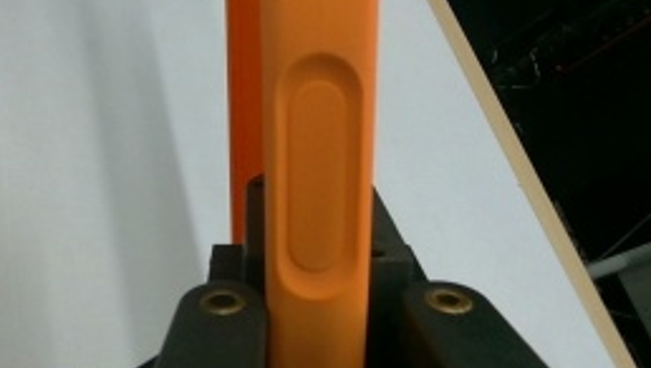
Prompt: If you measured from the camera, would the spot at [445, 195] or the spot at [594, 147] be closer?
Response: the spot at [445, 195]

Prompt: how far is it the spot at [89, 281] to the spot at [114, 205]
Measure in millimeters. No need to be exact. Write numbers in words.
Response: thirty-two millimetres

Prompt: distance between the spot at [445, 195] and the spot at [533, 180] (millimeters)? No need to be exact. Write numbers in words.
Response: two hundred two millimetres

Prompt: How far off is the spot at [89, 281] from whoever took this picture (millimeters)? No need to be exact. Write numbers in words.
Response: one hundred seventy-seven millimetres

Prompt: Which is at a greater distance from the camera, the spot at [114, 205] or the spot at [533, 180]?
Response: the spot at [533, 180]

